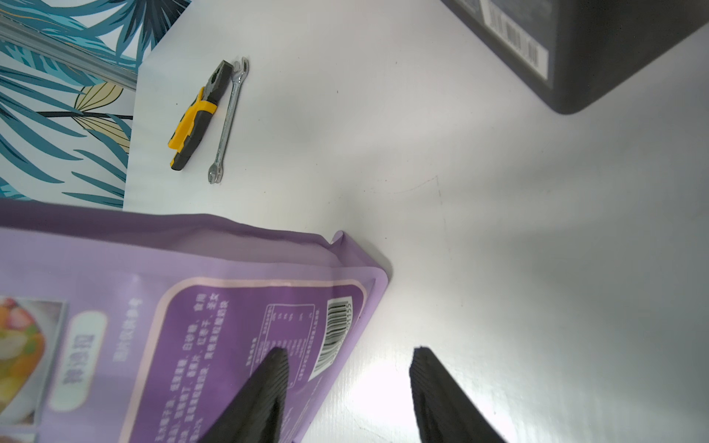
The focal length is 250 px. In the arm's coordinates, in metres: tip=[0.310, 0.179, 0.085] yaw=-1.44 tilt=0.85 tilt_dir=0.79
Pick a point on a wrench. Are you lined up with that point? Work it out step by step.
Wrench: at (228, 123)
Where the gripper would land if it went straight down: (419, 323)
Gap right in the image ≈ -0.233 m
Gap up in the image ≈ 0.197 m
Image right, in the arm's axes = (cos(yaw), sin(yaw)) = (cos(-1.44), sin(-1.44)) = (0.130, -0.991)
Image up, in the arm's axes = (-sin(yaw), cos(yaw)) = (0.991, 0.130)
Move = gap right × image right + gap up × image up = -0.233 × (0.130, -0.991) + 0.197 × (0.991, 0.130) = (0.165, 0.257) m
New position = tip + move = (0.310, 0.179) + (0.165, 0.257) = (0.475, 0.436) m
Distance to move = √(0.165² + 0.257²) = 0.305 m
Lined up (within 0.02 m)? 0.305 ≥ 0.02, so no
